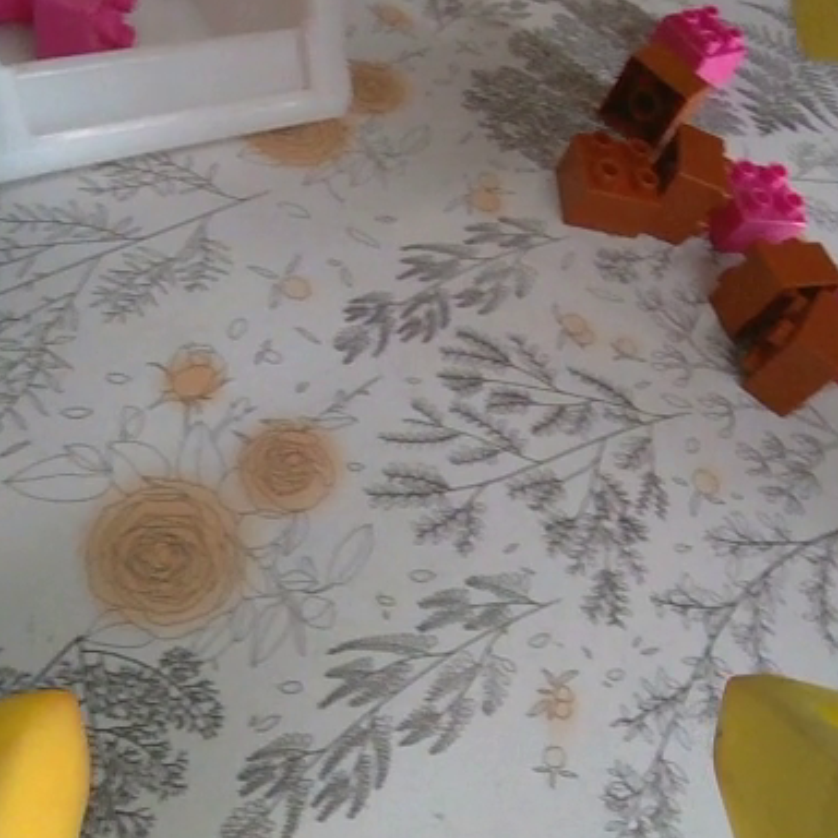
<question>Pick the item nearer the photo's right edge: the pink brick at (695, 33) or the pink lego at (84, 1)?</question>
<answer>The pink brick</answer>
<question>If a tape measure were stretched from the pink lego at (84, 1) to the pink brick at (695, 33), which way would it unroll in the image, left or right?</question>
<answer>Right</answer>
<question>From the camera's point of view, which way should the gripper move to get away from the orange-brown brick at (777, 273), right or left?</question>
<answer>Left</answer>
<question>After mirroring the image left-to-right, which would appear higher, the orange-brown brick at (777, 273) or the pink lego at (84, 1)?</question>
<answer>The pink lego</answer>
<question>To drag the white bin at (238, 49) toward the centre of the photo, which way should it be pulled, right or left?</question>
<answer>Right</answer>
